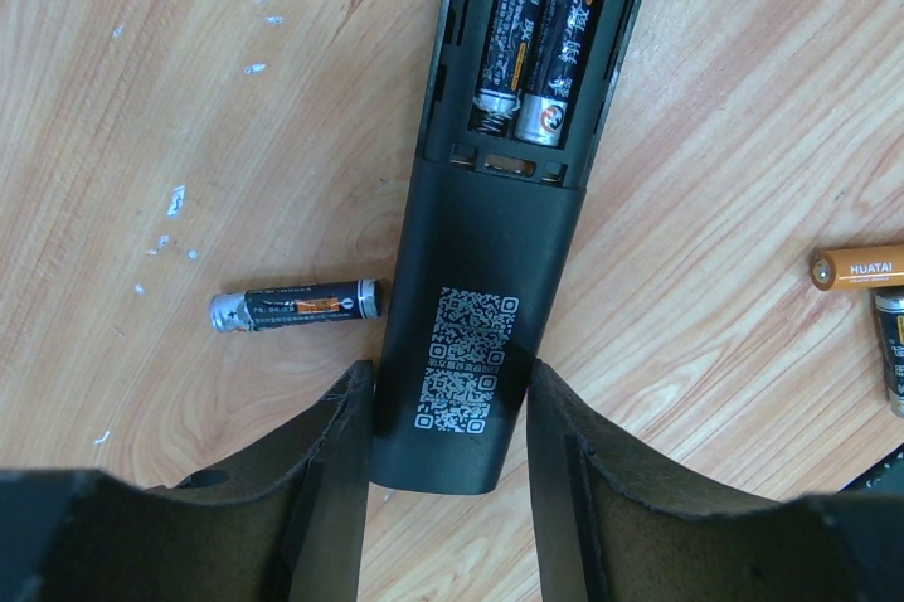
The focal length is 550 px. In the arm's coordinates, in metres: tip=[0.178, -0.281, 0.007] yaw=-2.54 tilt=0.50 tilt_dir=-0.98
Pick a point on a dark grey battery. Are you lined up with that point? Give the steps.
Dark grey battery: at (898, 301)
Where the gripper would land: (452, 371)
Error right in the image ~ 0.113 m
Error up in the image ~ 0.024 m
Image right, in the arm's axes = (cos(yaw), sin(yaw)) = (cos(-2.54), sin(-2.54)) = (-0.824, -0.566)
Image up, in the arm's axes = (-sin(yaw), cos(yaw)) = (0.566, -0.824)
Move = error right * image right + error up * image up = 0.113 * (-0.824, -0.566) + 0.024 * (0.566, -0.824) = (-0.080, -0.084) m
Goal = tip + move = (0.178, -0.281) + (-0.080, -0.084) = (0.098, -0.365) m
Distance to move = sqrt((-0.080)**2 + (-0.084)**2) = 0.116 m
Lined up (within 0.02 m)? 0.116 >= 0.02, so no
